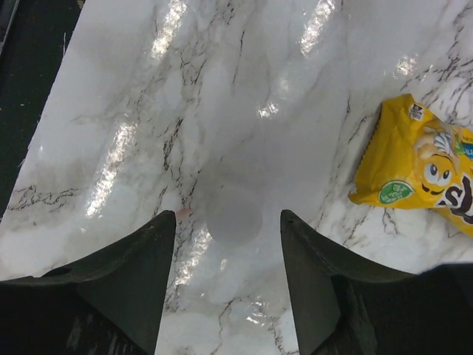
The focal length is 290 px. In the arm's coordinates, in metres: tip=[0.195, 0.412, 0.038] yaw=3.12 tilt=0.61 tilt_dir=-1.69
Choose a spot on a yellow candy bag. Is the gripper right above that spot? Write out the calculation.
Yellow candy bag: pixel (416, 166)
Going straight down, the gripper lands at: (225, 201)
Error right in the picture ~ 0.093 m
Error up in the picture ~ 0.027 m
Picture right, in the arm's axes = (cos(yaw), sin(yaw)) = (cos(3.12), sin(3.12)) = (-1.000, 0.022)
Picture up, in the arm's axes = (-sin(yaw), cos(yaw)) = (-0.022, -1.000)
Move = error right * picture right + error up * picture up = 0.093 * (-1.000, 0.022) + 0.027 * (-0.022, -1.000) = (-0.094, -0.025) m
Target = tip + move = (0.195, 0.412) + (-0.094, -0.025) = (0.101, 0.387) m
Distance to move = sqrt((-0.094)**2 + (-0.025)**2) = 0.097 m
Lined up (within 0.02 m)? 0.097 >= 0.02, so no
